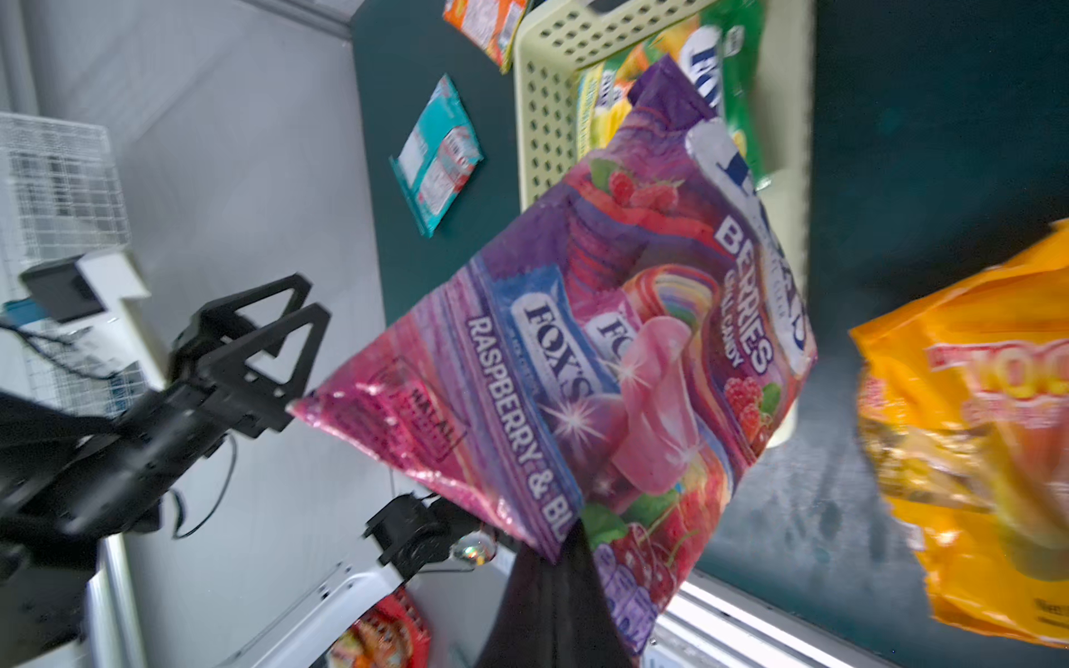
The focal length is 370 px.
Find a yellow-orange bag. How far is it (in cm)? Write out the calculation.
Location: (963, 397)
Edges: (960, 282), (960, 626)
Span in pixels = 626 - 282 = 344 px
Real span ~ 17.5 cm
Depth = focal length * real span / span in pixels = 370 * 17.5 / 344 = 18.8 cm
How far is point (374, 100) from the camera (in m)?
0.674
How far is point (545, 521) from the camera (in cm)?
7.6
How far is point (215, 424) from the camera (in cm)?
28.1
